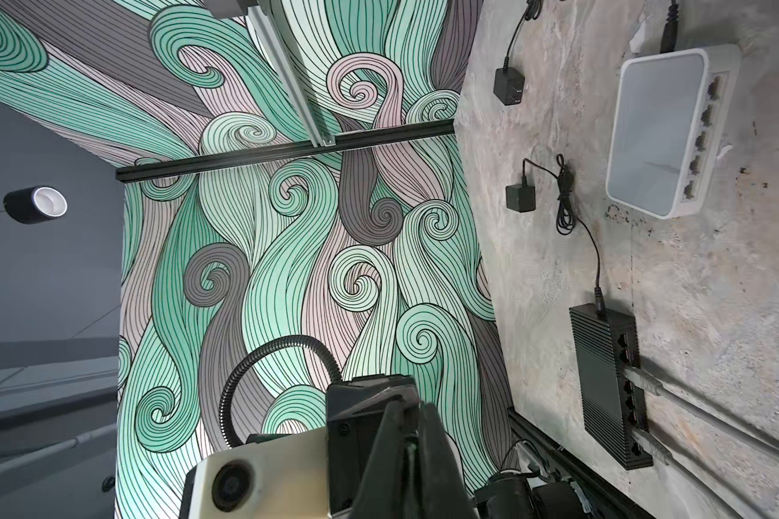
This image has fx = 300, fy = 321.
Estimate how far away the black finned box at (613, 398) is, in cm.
28.4
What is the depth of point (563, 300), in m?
0.421
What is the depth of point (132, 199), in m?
0.862
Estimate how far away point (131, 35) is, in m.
0.529
